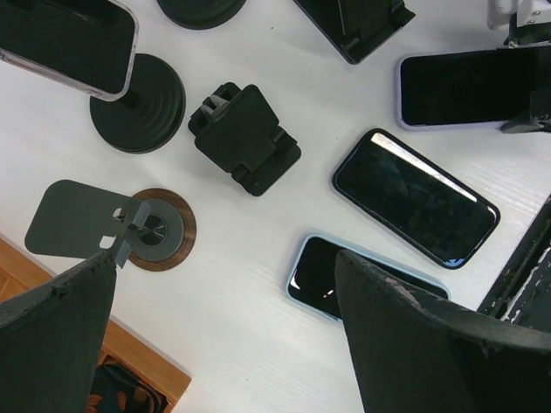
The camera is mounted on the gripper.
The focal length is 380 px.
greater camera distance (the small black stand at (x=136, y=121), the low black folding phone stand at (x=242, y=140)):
small black stand
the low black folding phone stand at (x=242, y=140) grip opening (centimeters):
6.8
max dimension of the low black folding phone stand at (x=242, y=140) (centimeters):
11.0
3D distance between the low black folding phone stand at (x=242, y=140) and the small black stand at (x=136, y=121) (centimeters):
14.5
